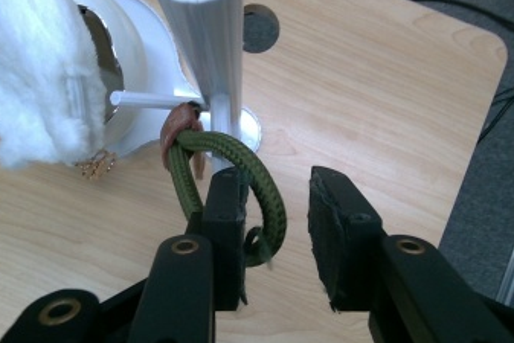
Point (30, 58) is 6.1 inches above the table.
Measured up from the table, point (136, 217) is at 0.0 inches.
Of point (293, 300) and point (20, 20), point (293, 300) is lower.
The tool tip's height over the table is 8.4 inches.
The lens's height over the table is 12.8 inches.
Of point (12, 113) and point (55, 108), point (55, 108) is higher.
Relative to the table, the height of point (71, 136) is 5.4 inches.
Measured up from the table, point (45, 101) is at 5.6 inches.
